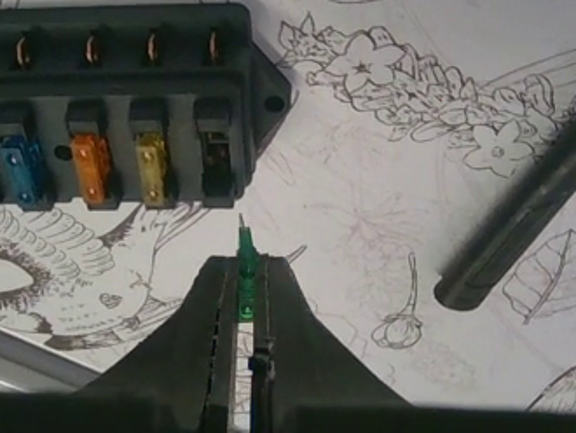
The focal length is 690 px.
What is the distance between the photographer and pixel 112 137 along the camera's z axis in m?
0.166

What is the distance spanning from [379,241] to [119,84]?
0.360 ft

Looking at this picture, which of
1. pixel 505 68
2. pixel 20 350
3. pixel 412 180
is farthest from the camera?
pixel 20 350

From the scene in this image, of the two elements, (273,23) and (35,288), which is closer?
(273,23)

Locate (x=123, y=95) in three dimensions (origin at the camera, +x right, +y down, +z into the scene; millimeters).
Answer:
(-39, -29, 160)

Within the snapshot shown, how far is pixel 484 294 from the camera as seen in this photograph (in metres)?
0.236

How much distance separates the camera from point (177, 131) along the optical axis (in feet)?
0.546

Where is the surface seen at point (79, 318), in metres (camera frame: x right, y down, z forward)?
(-0.081, 0.039, 0.262)

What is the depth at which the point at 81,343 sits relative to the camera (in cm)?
27.3

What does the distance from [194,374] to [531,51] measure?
142 mm

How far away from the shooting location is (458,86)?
192 mm

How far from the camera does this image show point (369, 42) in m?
0.182

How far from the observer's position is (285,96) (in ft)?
0.607

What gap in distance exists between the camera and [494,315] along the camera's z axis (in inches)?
10.42

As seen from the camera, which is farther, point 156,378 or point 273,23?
point 273,23

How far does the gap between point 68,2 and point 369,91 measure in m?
0.084

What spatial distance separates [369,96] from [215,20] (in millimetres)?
50

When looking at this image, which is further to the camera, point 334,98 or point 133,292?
point 133,292

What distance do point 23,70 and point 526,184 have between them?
146mm

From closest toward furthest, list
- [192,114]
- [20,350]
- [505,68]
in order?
[192,114]
[505,68]
[20,350]

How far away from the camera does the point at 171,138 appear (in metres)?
0.168

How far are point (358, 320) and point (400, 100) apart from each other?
0.101 metres

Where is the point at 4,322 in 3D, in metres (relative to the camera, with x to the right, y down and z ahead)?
(-0.111, 0.041, 0.263)
